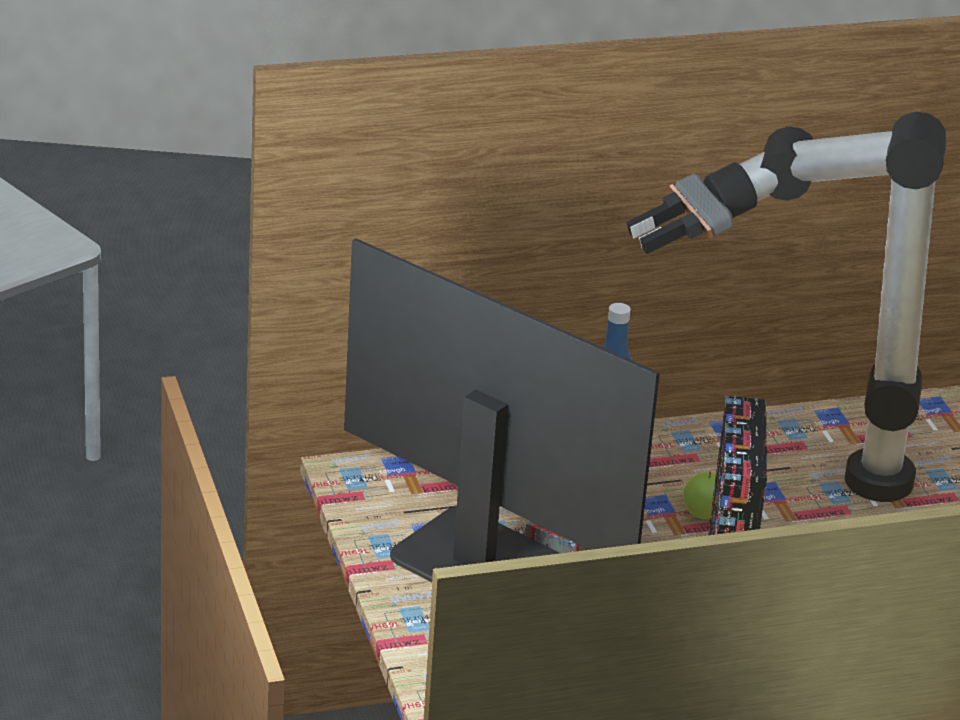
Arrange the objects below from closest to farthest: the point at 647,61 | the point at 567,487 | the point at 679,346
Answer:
the point at 567,487, the point at 647,61, the point at 679,346

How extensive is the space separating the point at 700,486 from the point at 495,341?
1.509 feet

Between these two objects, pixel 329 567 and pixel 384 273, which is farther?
pixel 329 567

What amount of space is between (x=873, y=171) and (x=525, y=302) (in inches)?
29.71

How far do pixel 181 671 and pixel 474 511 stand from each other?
0.546 m

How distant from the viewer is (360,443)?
453.6cm

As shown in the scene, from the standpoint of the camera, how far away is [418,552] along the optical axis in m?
3.934

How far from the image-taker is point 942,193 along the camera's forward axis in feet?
15.088

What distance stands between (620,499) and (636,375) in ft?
0.644

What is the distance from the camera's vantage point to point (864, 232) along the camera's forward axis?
4.596 metres

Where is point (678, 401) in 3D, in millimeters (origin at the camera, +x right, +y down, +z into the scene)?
(331, 69, 4674)

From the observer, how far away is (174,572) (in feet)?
13.342

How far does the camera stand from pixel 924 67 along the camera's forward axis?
14.622 feet

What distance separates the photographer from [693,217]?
4.024m

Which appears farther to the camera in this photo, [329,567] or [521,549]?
[329,567]

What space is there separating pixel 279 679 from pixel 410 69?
112.8 cm

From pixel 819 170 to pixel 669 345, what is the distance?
26.88 inches

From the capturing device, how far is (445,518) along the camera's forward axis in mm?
4008

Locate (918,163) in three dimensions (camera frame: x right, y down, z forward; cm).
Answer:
(60.0, -26.9, 384.1)

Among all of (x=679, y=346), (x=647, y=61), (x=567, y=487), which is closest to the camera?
(x=567, y=487)

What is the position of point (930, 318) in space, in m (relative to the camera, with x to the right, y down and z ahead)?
(0.759, -0.070, 4.731)

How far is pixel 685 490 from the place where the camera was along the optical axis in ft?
13.273

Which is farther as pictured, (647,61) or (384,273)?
(647,61)
